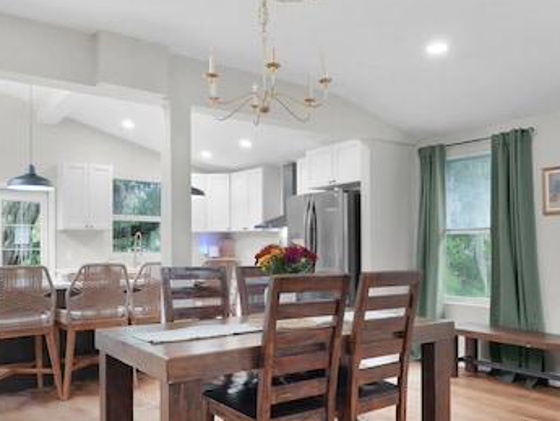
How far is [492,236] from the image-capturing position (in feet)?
16.2

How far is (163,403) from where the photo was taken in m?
2.00

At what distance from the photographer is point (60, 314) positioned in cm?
397

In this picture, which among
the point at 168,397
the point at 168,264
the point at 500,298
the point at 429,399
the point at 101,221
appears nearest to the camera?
the point at 168,397

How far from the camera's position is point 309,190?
624 cm

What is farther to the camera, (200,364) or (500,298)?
(500,298)

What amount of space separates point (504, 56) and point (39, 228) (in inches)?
226

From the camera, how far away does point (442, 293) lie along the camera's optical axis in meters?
5.39

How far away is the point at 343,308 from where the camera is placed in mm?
2371

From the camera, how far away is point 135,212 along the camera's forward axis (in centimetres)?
757

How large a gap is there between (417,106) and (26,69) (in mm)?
3277

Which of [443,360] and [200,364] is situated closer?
[200,364]

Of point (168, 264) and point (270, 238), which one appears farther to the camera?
point (270, 238)

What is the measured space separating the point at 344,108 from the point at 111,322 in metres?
2.84

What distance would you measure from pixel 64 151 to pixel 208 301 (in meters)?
4.70

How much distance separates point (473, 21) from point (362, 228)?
2336 millimetres

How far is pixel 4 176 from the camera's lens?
6.54 m

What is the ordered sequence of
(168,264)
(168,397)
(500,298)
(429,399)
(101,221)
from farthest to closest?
1. (101,221)
2. (500,298)
3. (168,264)
4. (429,399)
5. (168,397)

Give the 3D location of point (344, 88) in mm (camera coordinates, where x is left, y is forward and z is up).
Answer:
(-559, 4799, 1056)

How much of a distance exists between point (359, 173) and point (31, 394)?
3.63m

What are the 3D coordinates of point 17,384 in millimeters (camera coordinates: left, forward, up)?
(2139, 4085, -1412)

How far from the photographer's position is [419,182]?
564cm

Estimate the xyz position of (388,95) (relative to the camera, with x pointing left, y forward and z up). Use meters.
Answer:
(-0.95, 4.82, 1.00)
